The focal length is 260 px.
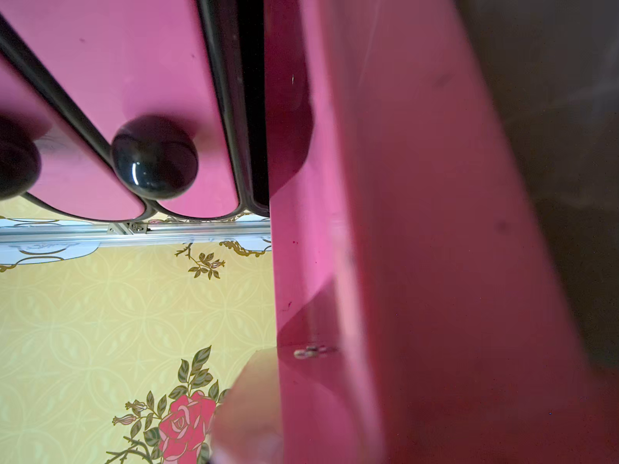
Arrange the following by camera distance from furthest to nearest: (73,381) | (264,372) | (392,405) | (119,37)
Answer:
(73,381), (264,372), (119,37), (392,405)

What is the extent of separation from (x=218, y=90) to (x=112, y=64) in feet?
0.101

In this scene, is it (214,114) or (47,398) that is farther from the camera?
(47,398)

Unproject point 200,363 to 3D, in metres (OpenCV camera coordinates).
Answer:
(-0.259, 0.293, 0.628)

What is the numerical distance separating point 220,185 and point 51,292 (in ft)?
2.556

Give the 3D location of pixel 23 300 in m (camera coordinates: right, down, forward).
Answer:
(-0.676, 0.152, 0.633)

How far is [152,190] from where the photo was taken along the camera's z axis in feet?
0.336

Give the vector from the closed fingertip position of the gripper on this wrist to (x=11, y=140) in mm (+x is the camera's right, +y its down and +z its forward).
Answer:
(-109, -81, 1)

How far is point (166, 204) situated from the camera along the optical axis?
0.550ft

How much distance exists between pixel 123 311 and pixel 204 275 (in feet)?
0.649

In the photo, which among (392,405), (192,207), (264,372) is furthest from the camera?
(192,207)

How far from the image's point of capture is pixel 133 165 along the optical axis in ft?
0.324

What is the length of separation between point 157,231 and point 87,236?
0.170 meters

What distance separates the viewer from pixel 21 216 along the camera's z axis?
2.037 feet

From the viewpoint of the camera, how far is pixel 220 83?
93 mm

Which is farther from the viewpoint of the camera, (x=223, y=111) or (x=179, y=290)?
(x=179, y=290)

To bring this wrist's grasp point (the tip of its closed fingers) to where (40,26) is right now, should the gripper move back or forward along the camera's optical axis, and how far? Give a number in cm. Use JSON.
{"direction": "back", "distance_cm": 2.5}

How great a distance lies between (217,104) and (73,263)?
82.8cm

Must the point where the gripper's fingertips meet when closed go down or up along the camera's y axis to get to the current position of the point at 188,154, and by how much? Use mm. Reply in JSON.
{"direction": "up", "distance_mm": 80}

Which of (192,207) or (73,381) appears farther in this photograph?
(73,381)

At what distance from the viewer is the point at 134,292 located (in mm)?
676

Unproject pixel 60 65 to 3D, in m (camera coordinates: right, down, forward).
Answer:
(-0.074, -0.046, 0.080)

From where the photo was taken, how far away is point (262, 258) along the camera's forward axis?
0.772 metres

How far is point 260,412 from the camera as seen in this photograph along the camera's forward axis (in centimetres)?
6.7

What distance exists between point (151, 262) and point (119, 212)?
634mm

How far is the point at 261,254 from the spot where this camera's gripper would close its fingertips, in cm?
69.8

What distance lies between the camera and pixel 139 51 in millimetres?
78
